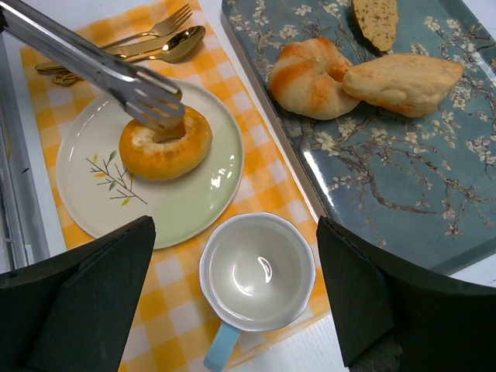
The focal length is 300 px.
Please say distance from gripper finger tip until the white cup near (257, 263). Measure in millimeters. about 170 millimeters
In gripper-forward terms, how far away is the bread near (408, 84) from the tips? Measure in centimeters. about 20.6 centimeters
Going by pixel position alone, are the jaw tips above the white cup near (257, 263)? yes
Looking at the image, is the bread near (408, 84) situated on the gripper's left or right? right
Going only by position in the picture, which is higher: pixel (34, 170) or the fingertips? pixel (34, 170)
